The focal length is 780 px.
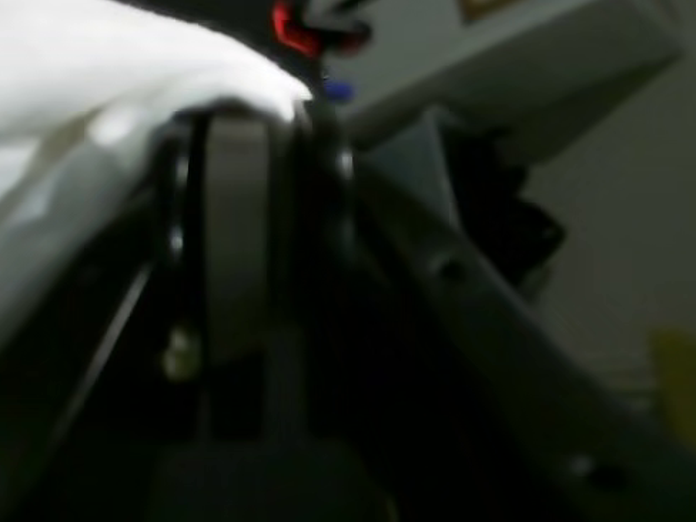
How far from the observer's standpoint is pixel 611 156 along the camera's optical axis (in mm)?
1931

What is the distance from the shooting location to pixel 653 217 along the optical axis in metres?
1.862

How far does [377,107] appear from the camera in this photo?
6.586 feet

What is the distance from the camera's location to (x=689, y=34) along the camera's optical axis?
1813 millimetres

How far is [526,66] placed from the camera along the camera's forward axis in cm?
188.6

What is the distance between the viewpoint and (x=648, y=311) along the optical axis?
1.854 meters

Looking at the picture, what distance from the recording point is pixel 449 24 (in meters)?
1.889

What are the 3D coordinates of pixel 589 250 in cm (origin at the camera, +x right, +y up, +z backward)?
(56.8, 3.4, -194.4)

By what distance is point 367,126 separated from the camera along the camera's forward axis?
2062 mm

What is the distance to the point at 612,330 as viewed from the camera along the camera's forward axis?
6.245 ft
